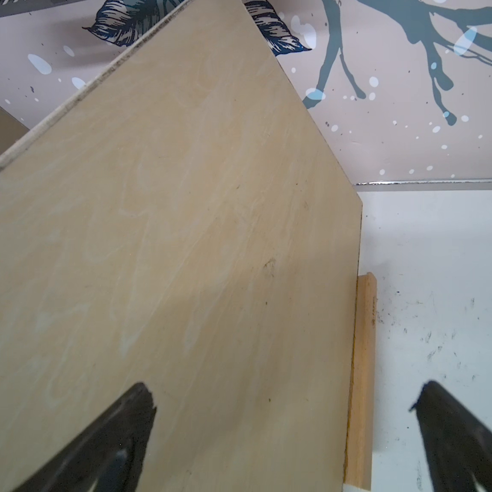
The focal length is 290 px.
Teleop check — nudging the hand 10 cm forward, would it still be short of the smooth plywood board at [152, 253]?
Nope.
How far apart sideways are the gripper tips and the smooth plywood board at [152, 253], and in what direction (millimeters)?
69 mm left.
